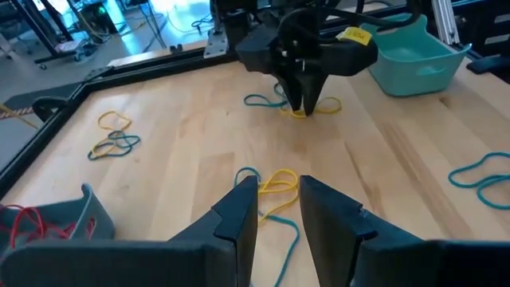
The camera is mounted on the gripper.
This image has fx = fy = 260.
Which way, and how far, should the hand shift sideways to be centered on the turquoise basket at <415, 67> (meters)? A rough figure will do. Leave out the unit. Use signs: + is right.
+0.19
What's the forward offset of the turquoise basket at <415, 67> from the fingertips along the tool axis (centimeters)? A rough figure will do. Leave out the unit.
24
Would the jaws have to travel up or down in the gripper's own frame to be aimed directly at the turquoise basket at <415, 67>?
up
